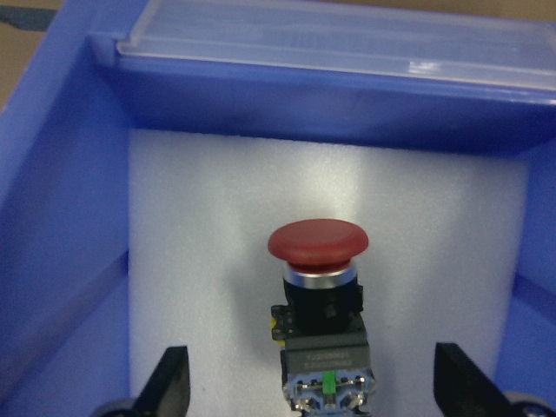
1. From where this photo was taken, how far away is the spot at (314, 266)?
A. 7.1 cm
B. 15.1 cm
B
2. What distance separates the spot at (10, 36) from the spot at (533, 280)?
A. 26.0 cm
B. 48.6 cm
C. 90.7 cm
A
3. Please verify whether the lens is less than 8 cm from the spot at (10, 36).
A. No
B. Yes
A
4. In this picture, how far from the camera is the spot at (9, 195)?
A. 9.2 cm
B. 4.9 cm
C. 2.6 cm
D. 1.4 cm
A
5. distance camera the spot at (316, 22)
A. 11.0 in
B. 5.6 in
B
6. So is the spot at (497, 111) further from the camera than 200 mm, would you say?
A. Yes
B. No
B
